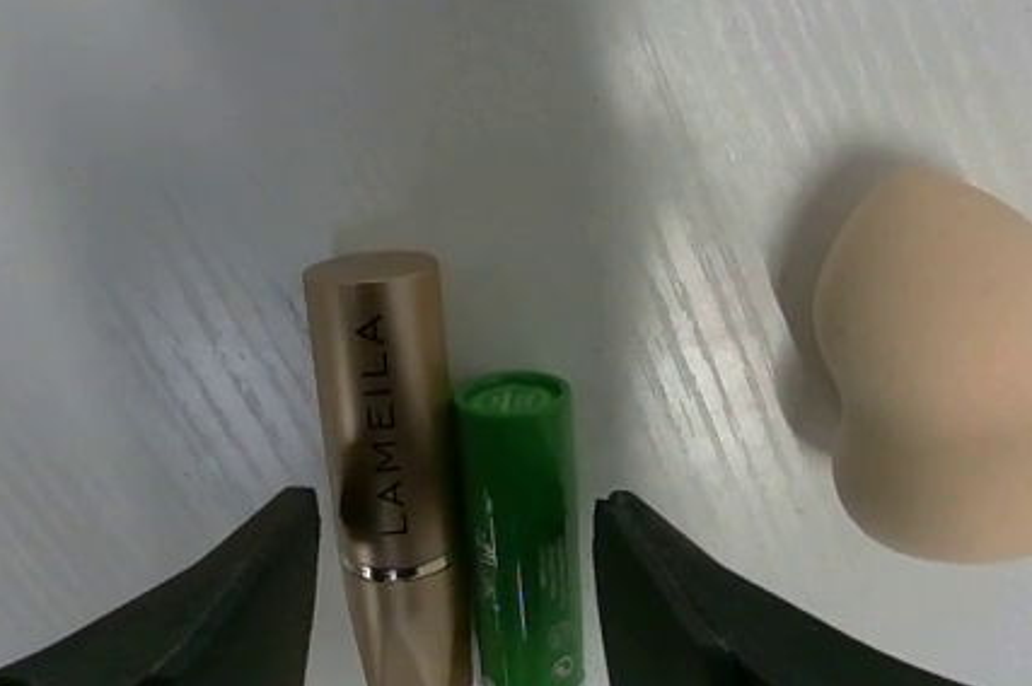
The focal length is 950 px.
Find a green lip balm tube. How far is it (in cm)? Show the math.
Pixel: (511, 414)
Opposite edges: (471, 570), (579, 562)
Size in pixels = √((579 - 471)² + (570 - 562)²) = 108 px
Physical size ≈ 1.7 cm
Depth = focal length · physical size / size in pixels = 950 · 1.7 / 108 = 15.0 cm
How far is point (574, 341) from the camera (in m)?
0.157
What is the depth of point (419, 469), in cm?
14.2
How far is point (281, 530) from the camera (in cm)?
12.4
